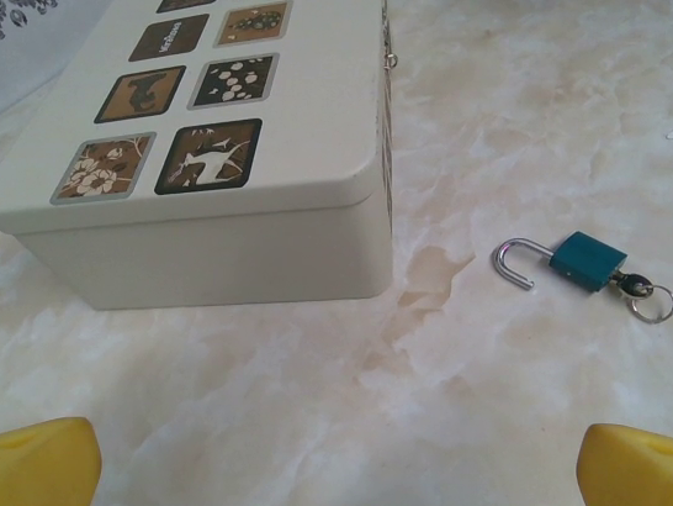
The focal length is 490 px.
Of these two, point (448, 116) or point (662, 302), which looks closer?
point (662, 302)

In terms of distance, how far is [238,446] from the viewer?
0.676ft

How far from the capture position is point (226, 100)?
0.713ft

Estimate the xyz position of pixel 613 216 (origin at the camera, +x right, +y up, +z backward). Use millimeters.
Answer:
(137, 18, -240)

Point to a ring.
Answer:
(642,296)

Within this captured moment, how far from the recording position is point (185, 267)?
0.742 ft

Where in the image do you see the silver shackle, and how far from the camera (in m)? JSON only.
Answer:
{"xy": [515, 262], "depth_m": 0.235}

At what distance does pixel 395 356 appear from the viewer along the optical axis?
0.713 feet

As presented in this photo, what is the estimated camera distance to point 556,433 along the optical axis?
0.602 feet

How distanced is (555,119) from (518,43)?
0.087 m

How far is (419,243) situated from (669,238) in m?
0.116

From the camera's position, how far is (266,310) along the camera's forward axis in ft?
0.810

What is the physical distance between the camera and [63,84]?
26.0 cm

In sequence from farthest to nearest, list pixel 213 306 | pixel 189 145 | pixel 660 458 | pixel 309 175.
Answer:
1. pixel 213 306
2. pixel 189 145
3. pixel 309 175
4. pixel 660 458

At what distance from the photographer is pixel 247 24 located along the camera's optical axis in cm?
25.7

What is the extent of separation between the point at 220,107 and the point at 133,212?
0.060 meters

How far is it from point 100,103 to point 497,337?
219mm

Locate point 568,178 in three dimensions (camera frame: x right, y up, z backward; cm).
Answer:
(12.4, 4.0, -26.0)

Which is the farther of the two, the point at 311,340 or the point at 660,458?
the point at 311,340
